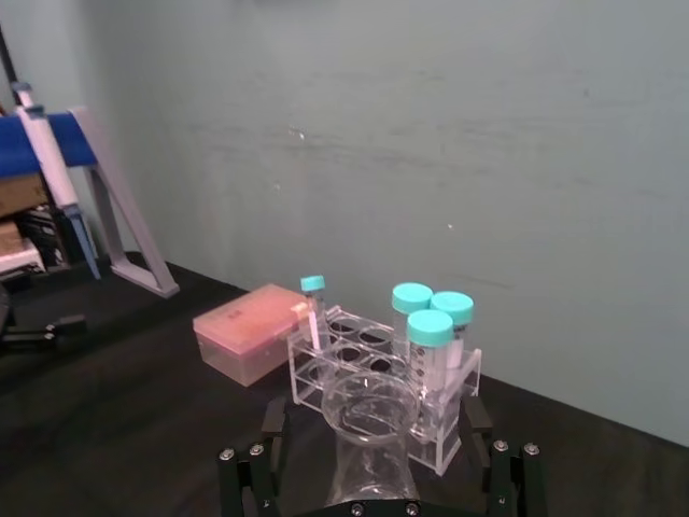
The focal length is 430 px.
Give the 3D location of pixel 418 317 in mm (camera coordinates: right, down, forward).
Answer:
(56, 43, 317)

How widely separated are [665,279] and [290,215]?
668mm

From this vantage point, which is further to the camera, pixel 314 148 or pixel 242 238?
pixel 242 238

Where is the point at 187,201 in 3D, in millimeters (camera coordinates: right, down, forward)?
(-421, -155, 1143)

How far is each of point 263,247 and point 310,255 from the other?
0.150 metres

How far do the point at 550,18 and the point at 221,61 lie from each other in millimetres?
644

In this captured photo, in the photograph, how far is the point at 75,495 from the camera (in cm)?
33.4

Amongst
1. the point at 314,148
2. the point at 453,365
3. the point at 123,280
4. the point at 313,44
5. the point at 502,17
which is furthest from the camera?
the point at 314,148

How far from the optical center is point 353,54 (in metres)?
0.707

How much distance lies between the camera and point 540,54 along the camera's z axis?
548 mm

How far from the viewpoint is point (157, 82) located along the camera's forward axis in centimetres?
104.6

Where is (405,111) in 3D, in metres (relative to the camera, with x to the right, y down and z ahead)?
(0.100, -0.240, 0.687)

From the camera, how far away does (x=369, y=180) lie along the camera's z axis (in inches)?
30.45

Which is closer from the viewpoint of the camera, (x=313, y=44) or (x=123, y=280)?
(x=123, y=280)

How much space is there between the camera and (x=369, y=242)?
2.694ft

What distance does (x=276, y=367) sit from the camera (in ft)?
1.506

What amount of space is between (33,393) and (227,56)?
0.715m

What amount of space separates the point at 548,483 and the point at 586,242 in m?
0.380

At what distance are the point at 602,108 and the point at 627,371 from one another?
37.6 cm

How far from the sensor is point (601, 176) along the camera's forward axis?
1.820ft

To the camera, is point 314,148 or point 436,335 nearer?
point 436,335

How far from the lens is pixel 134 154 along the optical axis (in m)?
1.226

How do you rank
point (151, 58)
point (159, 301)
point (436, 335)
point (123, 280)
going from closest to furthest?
point (436, 335) < point (159, 301) < point (123, 280) < point (151, 58)
